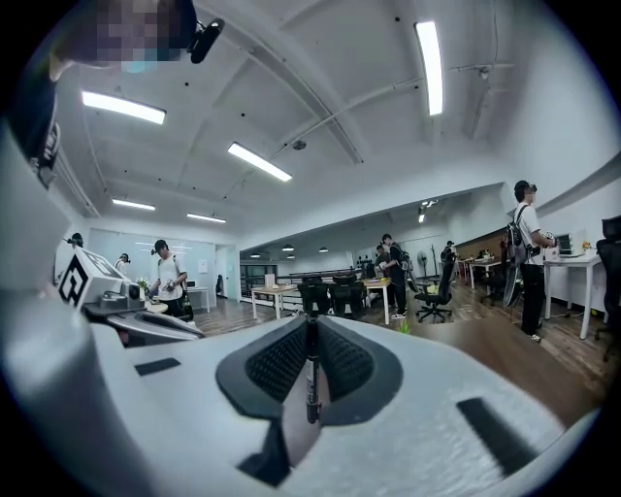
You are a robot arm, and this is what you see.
- How far away does the spot at (420, 156) sit from the point where this was shot?
[A] 4.52m
[B] 8.84m
[C] 17.29m
[D] 2.31m
- D
- The spot at (319, 244) is it farther from camera than the spot at (393, 276)?
[A] No
[B] Yes
- B
- Depth to the spot at (373, 142), please.
[A] 0.79m
[B] 1.72m
[C] 1.16m
[D] 2.55m
- D
- Quick one: depth of the spot at (198, 296)?
[A] 4.07m
[B] 2.13m
[C] 1.12m
[D] 7.78m
- A
- Find the difference in distance from the camera, the spot at (375, 150) versus the spot at (356, 128).
[A] 2.23m
[B] 0.55m
[C] 1.10m
- B
